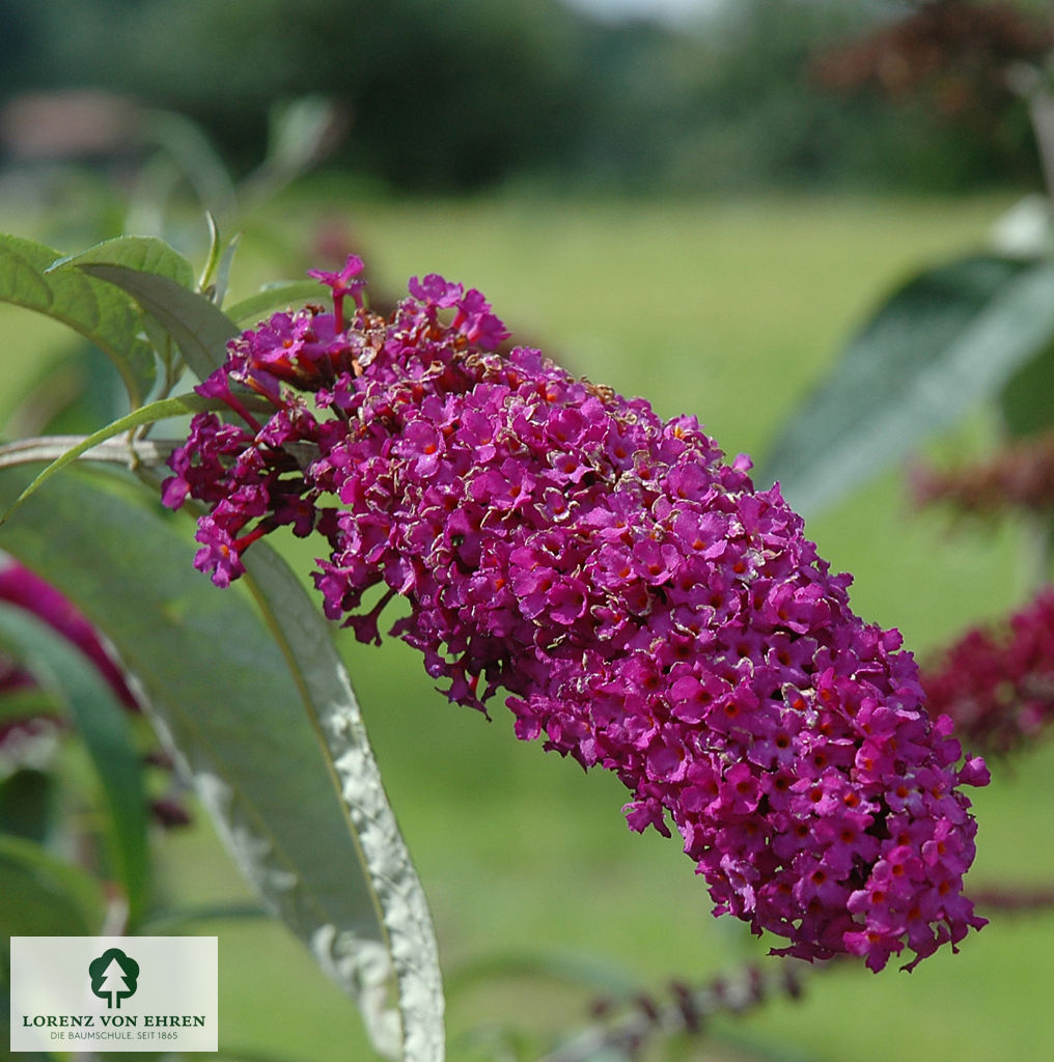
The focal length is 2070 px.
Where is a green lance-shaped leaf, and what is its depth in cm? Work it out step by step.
Location: (168, 309)
Endpoints: (79, 256), (225, 347)
Size in pixels = sqrt((225 - 79)^2 + (347 - 256)^2) = 172 px
Actual size ≈ 2.9 cm
Depth = focal length * actual size / size in pixels = 2070 * 2.9 / 172 = 34.9 cm
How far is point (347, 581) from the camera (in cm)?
33.6
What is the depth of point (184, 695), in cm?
40.5
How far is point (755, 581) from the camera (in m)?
0.316
